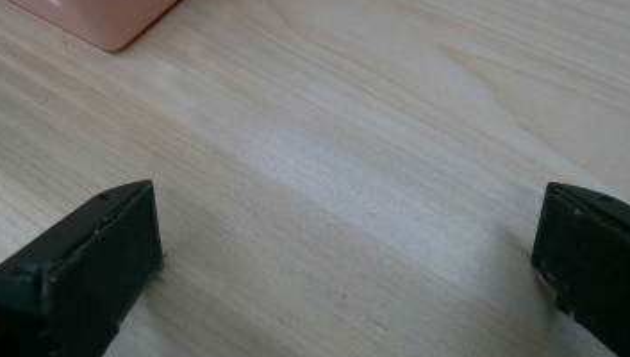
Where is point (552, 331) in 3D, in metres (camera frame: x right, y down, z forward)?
(0.066, 0.043, 0.109)

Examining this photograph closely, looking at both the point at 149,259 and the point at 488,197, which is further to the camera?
the point at 488,197

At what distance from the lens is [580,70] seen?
0.151 m

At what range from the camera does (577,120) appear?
14.1 cm

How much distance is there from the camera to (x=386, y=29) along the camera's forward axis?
6.40 inches

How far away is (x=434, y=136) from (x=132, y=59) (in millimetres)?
124

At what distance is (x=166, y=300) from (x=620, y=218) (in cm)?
11.0

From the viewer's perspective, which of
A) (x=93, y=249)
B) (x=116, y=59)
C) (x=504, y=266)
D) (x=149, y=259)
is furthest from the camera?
(x=116, y=59)

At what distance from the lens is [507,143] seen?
0.137m

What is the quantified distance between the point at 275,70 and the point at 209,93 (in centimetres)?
2.7

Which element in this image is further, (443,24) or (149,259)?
(443,24)

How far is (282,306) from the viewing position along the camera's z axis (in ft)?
0.371

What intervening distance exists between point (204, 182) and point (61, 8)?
93 mm

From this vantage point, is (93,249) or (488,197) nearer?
(93,249)

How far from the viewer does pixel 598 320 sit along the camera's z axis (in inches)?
2.94

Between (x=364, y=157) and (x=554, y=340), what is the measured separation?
0.076 meters

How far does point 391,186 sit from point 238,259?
5.5cm

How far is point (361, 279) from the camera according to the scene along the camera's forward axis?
116mm

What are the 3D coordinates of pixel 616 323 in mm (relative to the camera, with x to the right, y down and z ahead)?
(54, 26, 71)

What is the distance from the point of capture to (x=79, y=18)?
0.484ft

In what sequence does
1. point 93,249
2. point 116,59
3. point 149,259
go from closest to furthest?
point 93,249 < point 149,259 < point 116,59

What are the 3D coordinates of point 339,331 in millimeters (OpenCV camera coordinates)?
(7, 43, 110)

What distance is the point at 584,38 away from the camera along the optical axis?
0.521ft
